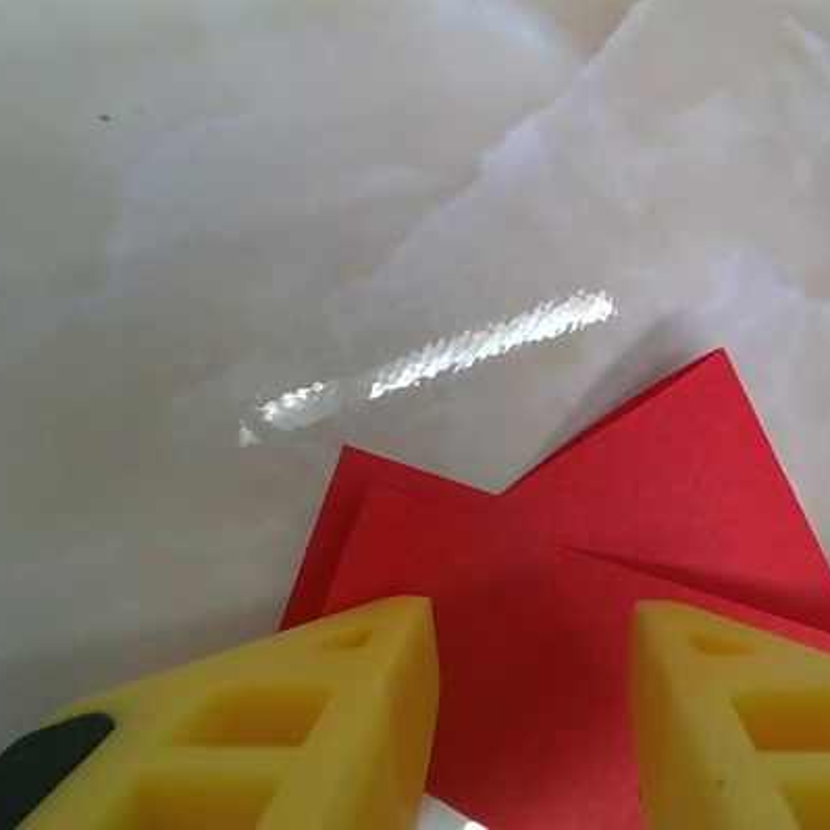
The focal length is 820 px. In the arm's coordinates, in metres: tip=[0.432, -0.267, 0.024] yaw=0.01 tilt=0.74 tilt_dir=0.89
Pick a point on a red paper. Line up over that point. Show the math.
Red paper: pixel (535, 751)
Where the gripper would land: (521, 631)
Gap right in the image ≈ 0.002 m
Gap up in the image ≈ -0.014 m
Image right, in the arm's axes = (cos(yaw), sin(yaw)) = (cos(0.01), sin(0.01)) = (1.000, 0.010)
Image up, in the arm's axes = (-sin(yaw), cos(yaw)) = (-0.010, 1.000)
Move = gap right · image right + gap up · image up = 0.002 · (1.000, 0.010) + (-0.014) · (-0.010, 1.000) = (0.002, -0.014) m
Target = tip + move = (0.432, -0.267) + (0.002, -0.014) = (0.434, -0.281) m
Distance to move = √(0.002² + (-0.014)²) = 0.014 m
Lined up before moving (within 0.02 m)? 0.014 < 0.02, so yes
